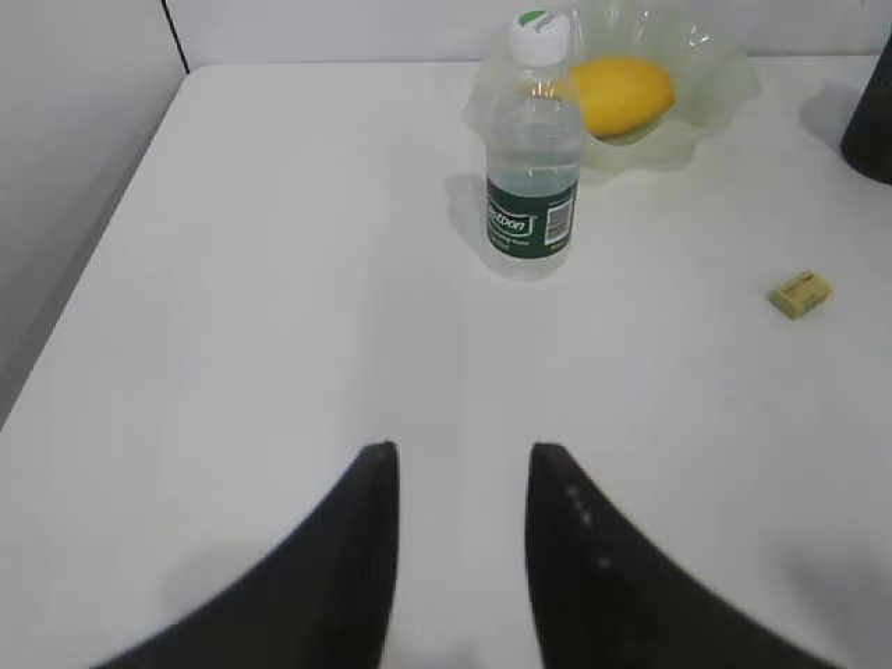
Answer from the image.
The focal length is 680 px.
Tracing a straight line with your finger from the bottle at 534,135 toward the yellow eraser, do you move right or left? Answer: Right.
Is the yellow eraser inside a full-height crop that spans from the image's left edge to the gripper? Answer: No.
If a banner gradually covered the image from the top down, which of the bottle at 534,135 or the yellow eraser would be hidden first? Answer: The bottle.
